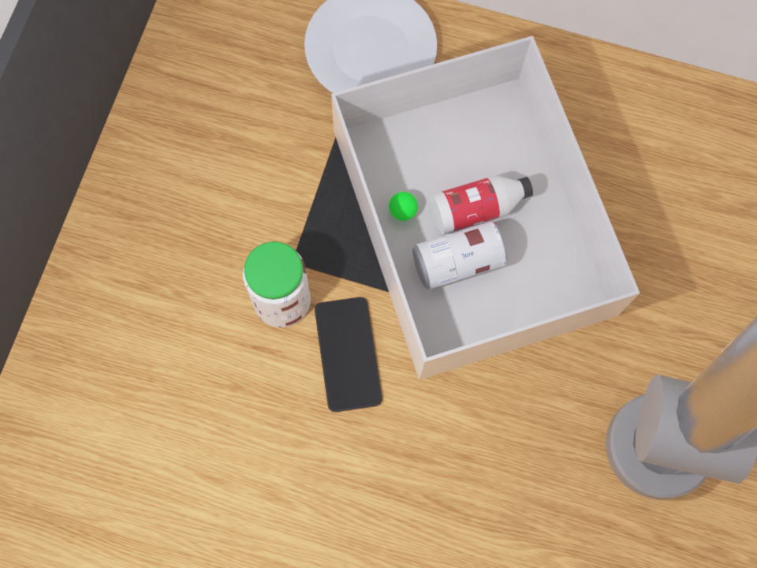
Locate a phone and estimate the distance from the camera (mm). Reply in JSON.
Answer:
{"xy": [348, 354], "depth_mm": 1409}

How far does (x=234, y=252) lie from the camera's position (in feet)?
4.782

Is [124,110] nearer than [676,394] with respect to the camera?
No

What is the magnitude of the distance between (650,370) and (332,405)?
17.71 inches

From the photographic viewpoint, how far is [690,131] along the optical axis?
5.002 ft

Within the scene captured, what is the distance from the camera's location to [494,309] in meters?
1.437

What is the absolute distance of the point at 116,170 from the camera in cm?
149.1

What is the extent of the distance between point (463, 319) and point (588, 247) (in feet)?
0.698

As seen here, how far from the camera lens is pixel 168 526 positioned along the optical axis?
1347 mm

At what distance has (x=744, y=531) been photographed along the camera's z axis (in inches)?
53.43

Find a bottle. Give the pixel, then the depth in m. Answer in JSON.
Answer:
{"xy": [478, 202], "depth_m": 1.421}

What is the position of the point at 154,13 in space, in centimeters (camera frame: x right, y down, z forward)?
(-34.8, -42.1, 156.7)

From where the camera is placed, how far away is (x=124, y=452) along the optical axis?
1.374 meters

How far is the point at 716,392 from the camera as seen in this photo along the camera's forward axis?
3.476 feet

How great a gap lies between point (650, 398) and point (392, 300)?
390 millimetres

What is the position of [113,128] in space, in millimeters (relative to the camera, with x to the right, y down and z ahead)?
(-397, -233, 1510)

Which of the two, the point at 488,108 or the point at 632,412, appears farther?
the point at 488,108

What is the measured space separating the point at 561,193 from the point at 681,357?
0.293 metres

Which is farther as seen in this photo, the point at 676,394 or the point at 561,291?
the point at 561,291
